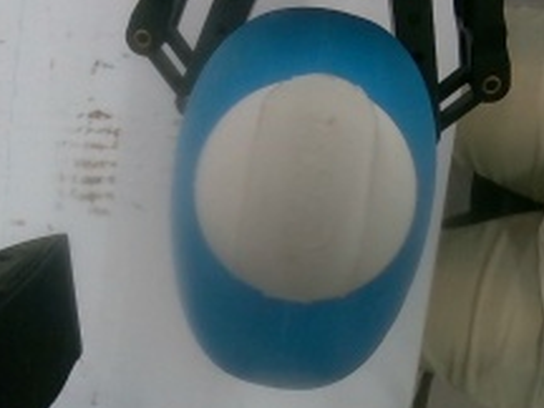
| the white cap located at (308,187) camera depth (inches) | 3.5 |
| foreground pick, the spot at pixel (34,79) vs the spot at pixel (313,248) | spot at pixel (313,248) |
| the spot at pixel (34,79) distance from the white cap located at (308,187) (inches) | 13.7 |
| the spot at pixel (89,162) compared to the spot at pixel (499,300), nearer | spot at pixel (89,162) |
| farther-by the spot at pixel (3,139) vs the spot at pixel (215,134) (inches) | 11.3 |
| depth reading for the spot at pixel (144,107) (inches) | 14.8 |
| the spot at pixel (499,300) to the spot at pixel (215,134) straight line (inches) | 17.9 |
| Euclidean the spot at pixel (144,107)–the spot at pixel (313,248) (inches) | 12.1 |
